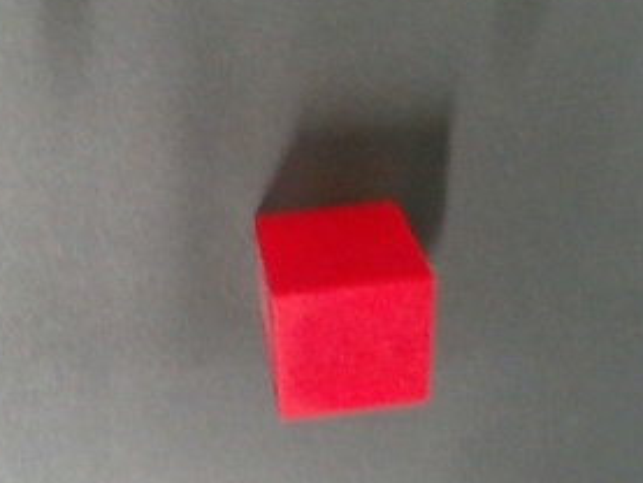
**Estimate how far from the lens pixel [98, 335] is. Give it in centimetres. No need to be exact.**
23 centimetres

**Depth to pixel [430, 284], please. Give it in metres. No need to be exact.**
0.19 metres

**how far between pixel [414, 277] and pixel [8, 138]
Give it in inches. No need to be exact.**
4 inches

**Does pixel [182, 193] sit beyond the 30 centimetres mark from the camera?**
nope

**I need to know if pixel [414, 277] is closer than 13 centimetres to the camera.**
nope

